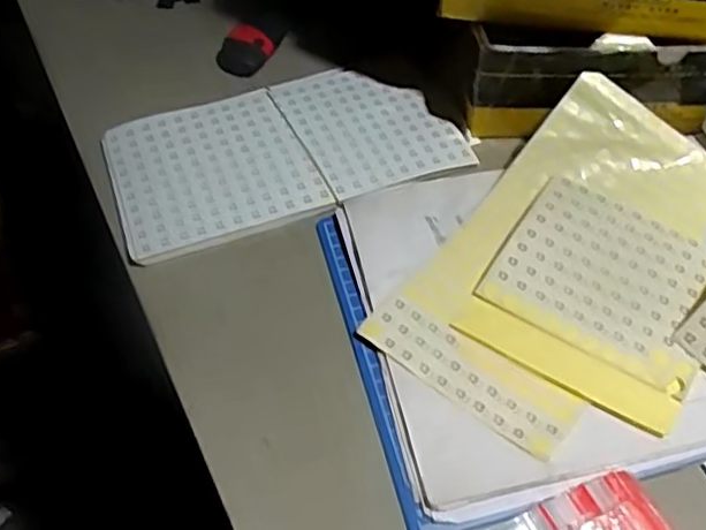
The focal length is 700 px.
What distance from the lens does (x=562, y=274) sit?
0.405 metres

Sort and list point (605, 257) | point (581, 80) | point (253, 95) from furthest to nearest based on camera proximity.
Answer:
1. point (253, 95)
2. point (581, 80)
3. point (605, 257)

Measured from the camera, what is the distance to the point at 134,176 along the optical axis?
465 mm

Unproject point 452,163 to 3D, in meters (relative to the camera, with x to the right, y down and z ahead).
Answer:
(0.068, -0.069, 0.473)

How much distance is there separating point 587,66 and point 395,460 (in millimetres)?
280

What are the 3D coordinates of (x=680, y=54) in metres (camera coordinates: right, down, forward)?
(0.212, -0.136, 0.446)

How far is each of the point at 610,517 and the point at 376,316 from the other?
0.519 ft

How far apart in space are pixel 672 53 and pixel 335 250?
9.92 inches

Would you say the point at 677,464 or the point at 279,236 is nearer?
the point at 677,464

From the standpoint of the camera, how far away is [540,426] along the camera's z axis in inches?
13.88

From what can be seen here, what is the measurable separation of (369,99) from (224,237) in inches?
6.12

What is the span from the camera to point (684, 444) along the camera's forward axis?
34.5 centimetres

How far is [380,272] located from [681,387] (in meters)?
0.175

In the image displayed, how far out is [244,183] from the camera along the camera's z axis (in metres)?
0.461

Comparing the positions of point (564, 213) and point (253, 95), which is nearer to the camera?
point (564, 213)

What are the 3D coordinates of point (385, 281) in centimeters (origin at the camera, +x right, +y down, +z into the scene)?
(1.9, 1.0, 41.1)

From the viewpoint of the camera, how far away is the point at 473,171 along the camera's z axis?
471 mm

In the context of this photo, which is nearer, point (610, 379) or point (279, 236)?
point (610, 379)

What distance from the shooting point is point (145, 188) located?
45.7cm

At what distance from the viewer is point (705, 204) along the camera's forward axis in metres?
0.433

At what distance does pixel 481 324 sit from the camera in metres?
0.392

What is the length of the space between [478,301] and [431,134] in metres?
0.144

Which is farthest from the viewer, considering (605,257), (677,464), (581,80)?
(581,80)
